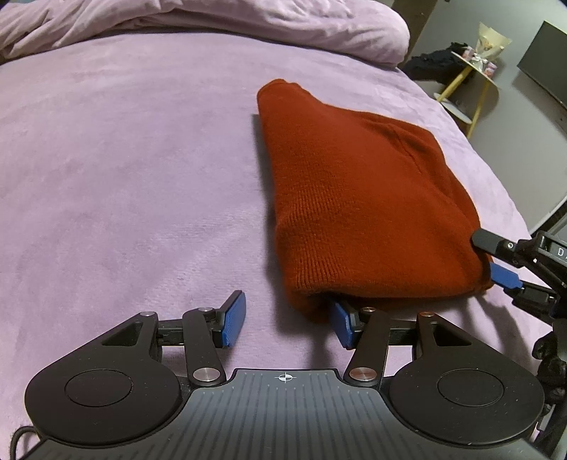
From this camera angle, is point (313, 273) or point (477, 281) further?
point (477, 281)

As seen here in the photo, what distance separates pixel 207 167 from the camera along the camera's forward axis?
0.226 meters

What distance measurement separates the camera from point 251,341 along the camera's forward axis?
147 mm

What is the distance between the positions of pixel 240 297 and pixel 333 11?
2.772ft

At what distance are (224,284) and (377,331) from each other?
10.9 centimetres

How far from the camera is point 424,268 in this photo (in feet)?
0.484

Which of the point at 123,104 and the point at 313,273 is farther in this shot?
the point at 123,104

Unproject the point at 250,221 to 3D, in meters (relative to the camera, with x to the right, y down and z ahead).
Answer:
(-0.026, -0.010, 0.203)

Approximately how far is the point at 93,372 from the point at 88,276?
0.394ft

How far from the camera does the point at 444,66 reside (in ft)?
5.014

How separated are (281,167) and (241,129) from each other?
125 mm

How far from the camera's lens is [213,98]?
0.301 metres

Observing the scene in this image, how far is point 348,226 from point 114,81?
394 millimetres

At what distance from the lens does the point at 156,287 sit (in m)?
0.154

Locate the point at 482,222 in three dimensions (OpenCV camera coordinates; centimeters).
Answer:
(28.4, -1.6, 30.2)

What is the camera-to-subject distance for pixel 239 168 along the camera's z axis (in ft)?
0.773

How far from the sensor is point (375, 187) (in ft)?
0.567

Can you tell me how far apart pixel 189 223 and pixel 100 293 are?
0.274 feet

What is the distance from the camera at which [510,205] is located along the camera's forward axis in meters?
0.382

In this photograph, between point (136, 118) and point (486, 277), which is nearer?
point (486, 277)

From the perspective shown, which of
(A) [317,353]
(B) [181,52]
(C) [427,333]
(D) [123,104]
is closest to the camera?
(C) [427,333]

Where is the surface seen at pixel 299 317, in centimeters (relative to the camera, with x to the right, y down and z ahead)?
(1.0, 5.4, 16.4)

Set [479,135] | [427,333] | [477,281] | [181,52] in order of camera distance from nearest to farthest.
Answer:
[427,333] → [477,281] → [181,52] → [479,135]
